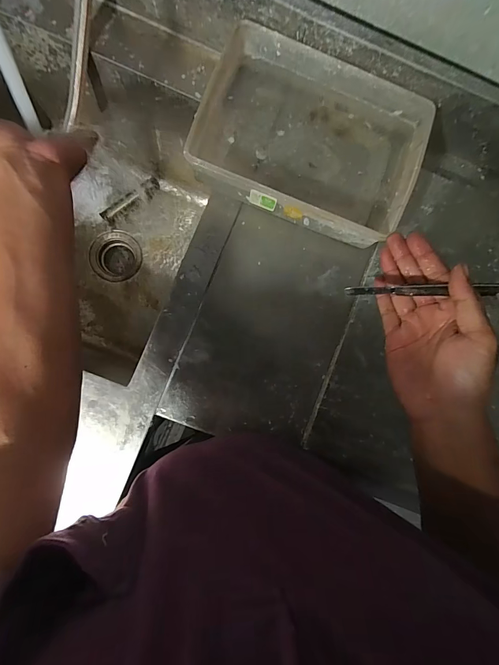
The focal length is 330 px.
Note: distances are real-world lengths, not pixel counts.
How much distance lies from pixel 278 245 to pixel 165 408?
0.266 meters

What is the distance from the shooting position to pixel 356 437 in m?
0.428

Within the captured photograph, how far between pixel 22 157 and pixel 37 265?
10.3 centimetres

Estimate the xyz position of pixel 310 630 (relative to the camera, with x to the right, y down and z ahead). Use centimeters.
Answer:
(2.7, 13.4, 14.9)

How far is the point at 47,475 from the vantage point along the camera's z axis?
234mm

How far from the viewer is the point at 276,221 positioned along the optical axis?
45.9 centimetres

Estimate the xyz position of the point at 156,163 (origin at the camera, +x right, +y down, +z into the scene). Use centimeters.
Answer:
(-19.4, -35.4, 69.4)

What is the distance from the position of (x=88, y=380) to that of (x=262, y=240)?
11.63 inches

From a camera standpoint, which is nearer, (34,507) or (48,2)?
(34,507)

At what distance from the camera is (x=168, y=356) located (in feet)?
1.433

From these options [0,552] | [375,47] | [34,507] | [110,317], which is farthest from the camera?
[110,317]

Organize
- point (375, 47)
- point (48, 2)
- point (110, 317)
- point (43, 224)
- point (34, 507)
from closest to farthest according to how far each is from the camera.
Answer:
point (34, 507)
point (43, 224)
point (375, 47)
point (48, 2)
point (110, 317)

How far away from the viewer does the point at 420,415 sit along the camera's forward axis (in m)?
0.285

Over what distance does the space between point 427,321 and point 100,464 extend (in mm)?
470

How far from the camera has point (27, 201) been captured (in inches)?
10.60

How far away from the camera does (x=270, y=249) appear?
0.458 m

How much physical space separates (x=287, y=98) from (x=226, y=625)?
0.551 metres

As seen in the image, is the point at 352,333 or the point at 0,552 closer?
the point at 0,552

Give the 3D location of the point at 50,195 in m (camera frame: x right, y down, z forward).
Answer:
(-0.169, -0.117, 0.282)

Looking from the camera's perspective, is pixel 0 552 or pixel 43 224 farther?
pixel 43 224

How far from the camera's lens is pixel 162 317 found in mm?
438

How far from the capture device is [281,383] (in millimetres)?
448

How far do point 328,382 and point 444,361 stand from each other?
0.183m
